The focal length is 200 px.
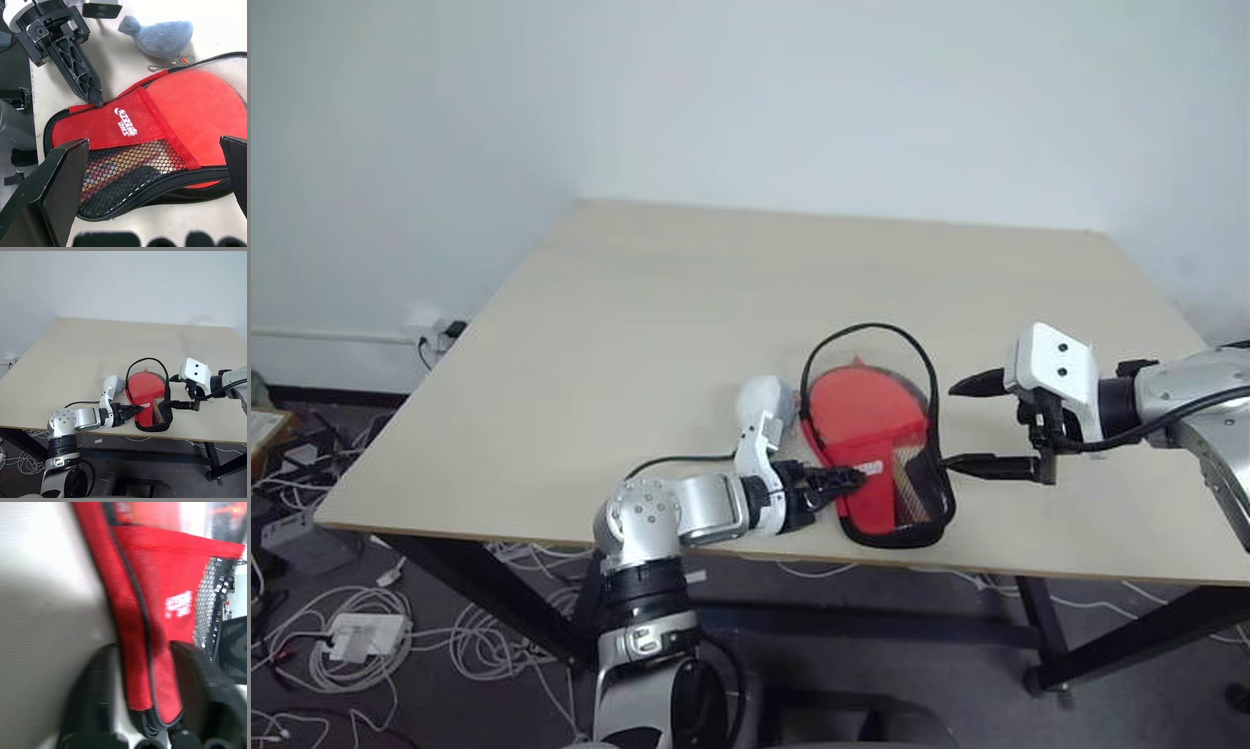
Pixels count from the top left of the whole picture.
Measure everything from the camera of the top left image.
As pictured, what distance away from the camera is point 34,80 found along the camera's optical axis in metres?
0.24

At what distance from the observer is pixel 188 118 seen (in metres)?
0.22

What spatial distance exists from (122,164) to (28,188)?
0.441 feet

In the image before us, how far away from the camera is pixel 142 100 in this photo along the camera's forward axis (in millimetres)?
224

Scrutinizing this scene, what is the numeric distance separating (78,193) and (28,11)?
0.18 m

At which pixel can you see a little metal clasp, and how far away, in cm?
[184,60], 28.4 cm

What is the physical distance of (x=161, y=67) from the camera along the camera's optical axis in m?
0.28

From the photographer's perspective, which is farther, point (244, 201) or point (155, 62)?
point (155, 62)

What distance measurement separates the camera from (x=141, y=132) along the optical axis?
20.3 cm

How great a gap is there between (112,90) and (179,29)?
0.355 feet

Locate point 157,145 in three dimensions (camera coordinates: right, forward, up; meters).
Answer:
(0.034, 0.199, -0.022)

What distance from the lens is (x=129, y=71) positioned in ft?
0.89

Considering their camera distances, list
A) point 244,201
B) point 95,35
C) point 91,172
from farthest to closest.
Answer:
point 95,35 > point 91,172 > point 244,201

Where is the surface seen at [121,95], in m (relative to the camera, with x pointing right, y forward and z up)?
(-0.002, 0.244, 0.033)

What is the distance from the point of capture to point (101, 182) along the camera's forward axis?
185 mm

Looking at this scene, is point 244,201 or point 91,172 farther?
point 91,172

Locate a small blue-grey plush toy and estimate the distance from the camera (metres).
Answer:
[160, 36], 0.241 metres

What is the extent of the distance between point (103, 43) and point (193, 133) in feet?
0.56

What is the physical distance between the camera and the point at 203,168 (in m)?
0.18
